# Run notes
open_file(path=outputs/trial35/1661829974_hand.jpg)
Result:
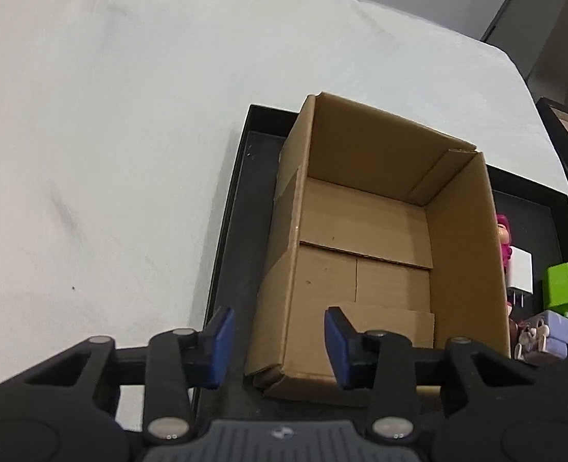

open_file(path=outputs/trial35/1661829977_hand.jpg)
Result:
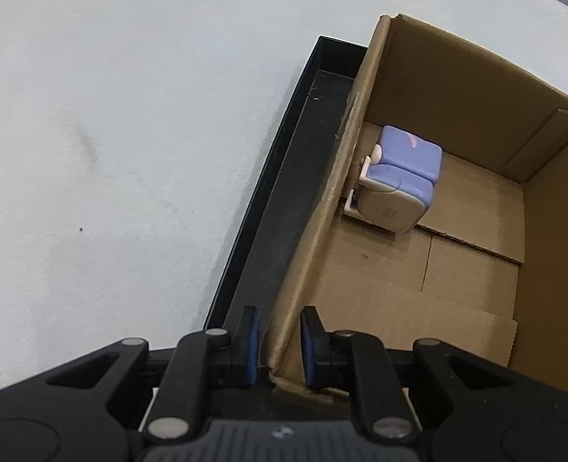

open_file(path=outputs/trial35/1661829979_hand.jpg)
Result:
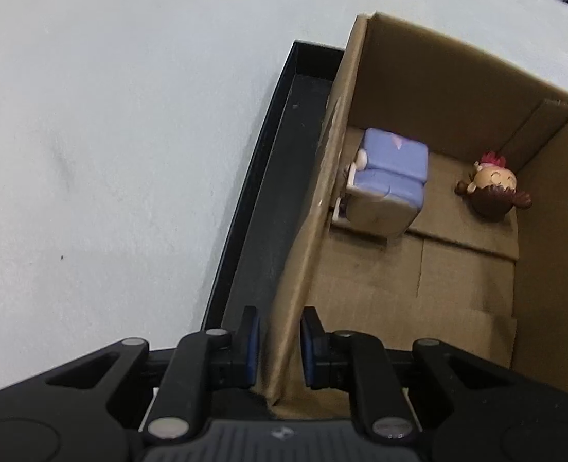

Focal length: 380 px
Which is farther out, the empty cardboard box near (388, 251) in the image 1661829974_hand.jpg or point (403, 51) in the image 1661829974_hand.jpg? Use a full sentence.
Comparing how far the empty cardboard box near (388, 251) in the image 1661829974_hand.jpg and point (403, 51) in the image 1661829974_hand.jpg are from the camera, the farther is point (403, 51) in the image 1661829974_hand.jpg.

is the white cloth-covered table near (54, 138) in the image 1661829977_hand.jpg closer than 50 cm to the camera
yes

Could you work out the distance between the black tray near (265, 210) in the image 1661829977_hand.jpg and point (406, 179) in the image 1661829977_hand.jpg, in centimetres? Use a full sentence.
The black tray near (265, 210) in the image 1661829977_hand.jpg and point (406, 179) in the image 1661829977_hand.jpg are 8.5 cm apart.

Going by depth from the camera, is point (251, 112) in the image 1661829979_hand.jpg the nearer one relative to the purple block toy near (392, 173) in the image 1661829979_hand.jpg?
no

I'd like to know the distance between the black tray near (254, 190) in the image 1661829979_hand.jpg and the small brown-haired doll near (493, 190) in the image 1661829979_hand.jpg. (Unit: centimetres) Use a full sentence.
From the black tray near (254, 190) in the image 1661829979_hand.jpg to the small brown-haired doll near (493, 190) in the image 1661829979_hand.jpg it is 14.1 cm.

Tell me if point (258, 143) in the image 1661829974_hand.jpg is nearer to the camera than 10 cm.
no

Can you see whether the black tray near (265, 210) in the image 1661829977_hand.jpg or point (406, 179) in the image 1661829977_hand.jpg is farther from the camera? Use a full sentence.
Comparing how far the black tray near (265, 210) in the image 1661829977_hand.jpg and point (406, 179) in the image 1661829977_hand.jpg are from the camera, the farther is the black tray near (265, 210) in the image 1661829977_hand.jpg.

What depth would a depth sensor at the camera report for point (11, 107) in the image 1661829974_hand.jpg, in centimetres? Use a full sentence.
The scene depth at point (11, 107) in the image 1661829974_hand.jpg is 30.7 cm.

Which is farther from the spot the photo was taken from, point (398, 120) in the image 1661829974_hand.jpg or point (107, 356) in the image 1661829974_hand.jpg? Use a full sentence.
Between point (107, 356) in the image 1661829974_hand.jpg and point (398, 120) in the image 1661829974_hand.jpg, the one that lies farther from the camera is point (398, 120) in the image 1661829974_hand.jpg.

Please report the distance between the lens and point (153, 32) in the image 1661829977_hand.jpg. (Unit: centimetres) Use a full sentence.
Measured from the camera, point (153, 32) in the image 1661829977_hand.jpg is 28.9 cm away.

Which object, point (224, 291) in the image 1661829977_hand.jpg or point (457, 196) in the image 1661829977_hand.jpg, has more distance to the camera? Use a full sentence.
Between point (224, 291) in the image 1661829977_hand.jpg and point (457, 196) in the image 1661829977_hand.jpg, the more distant from the lens is point (457, 196) in the image 1661829977_hand.jpg.

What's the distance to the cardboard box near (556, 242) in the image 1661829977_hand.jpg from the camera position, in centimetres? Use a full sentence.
The cardboard box near (556, 242) in the image 1661829977_hand.jpg has a depth from the camera of 18.2 cm.

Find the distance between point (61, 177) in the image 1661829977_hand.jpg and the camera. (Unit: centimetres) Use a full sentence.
The distance from the camera to point (61, 177) in the image 1661829977_hand.jpg is 22.5 cm.

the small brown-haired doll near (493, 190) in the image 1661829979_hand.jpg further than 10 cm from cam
yes

